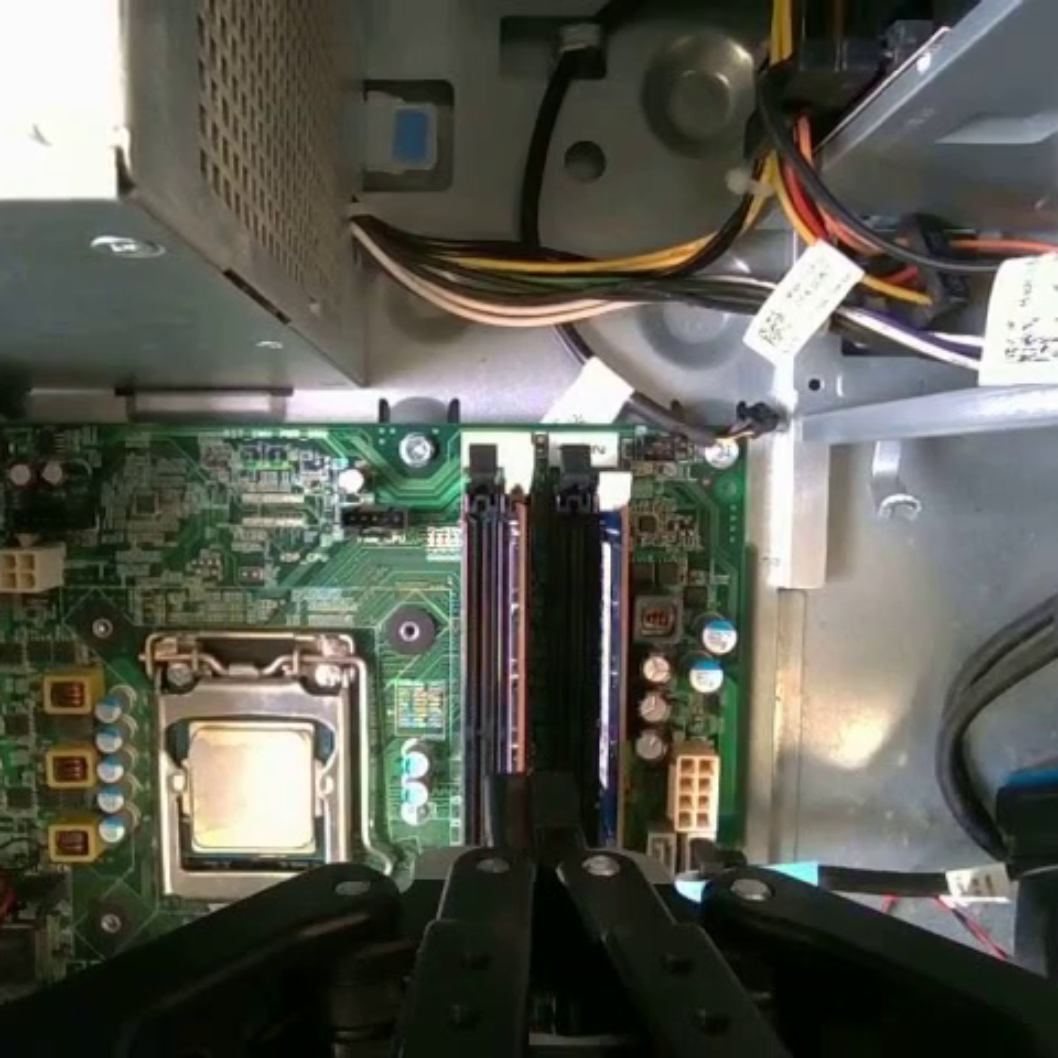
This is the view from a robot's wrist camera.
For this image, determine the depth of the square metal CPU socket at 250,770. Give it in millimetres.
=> 209 mm.
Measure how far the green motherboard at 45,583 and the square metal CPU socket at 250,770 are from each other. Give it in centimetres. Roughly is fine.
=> 7 cm.
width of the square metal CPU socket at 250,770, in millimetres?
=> 30 mm.
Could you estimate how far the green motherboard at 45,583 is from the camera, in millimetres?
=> 203 mm.
